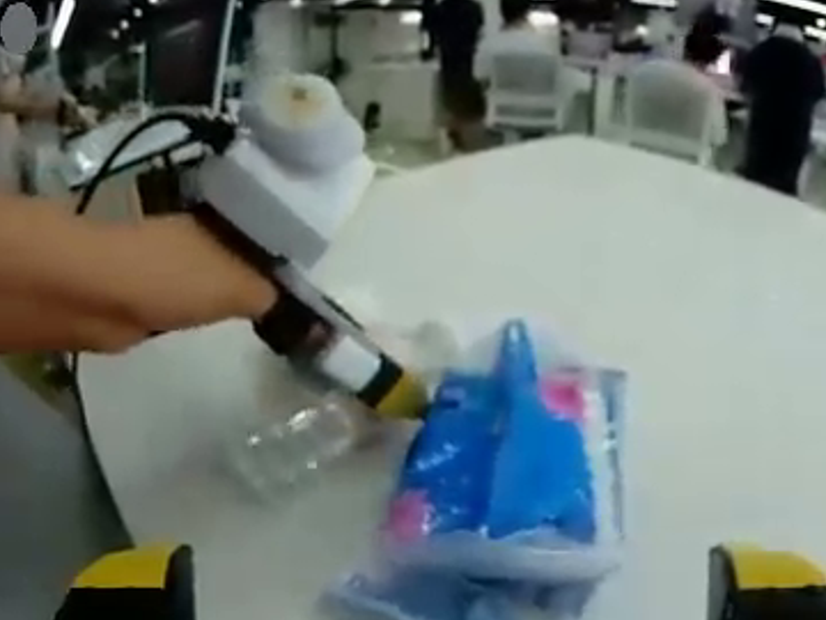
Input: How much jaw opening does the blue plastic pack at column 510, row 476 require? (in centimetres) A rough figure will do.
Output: 11 centimeters
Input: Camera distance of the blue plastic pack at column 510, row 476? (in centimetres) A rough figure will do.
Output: 20 centimeters
